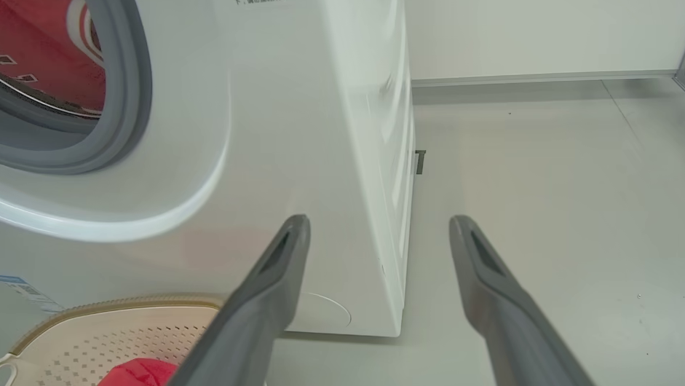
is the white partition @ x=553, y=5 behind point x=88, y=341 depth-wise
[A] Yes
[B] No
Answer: [A] Yes
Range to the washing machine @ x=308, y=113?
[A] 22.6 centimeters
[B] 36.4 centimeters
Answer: [A] 22.6 centimeters
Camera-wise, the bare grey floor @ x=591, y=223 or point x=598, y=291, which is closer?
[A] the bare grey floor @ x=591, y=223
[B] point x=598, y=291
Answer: [B] point x=598, y=291
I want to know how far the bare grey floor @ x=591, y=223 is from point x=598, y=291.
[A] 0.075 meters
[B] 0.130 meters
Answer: [B] 0.130 meters
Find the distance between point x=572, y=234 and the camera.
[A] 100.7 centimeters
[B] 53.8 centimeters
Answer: [B] 53.8 centimeters
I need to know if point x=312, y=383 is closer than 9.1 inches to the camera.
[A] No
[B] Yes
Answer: [A] No
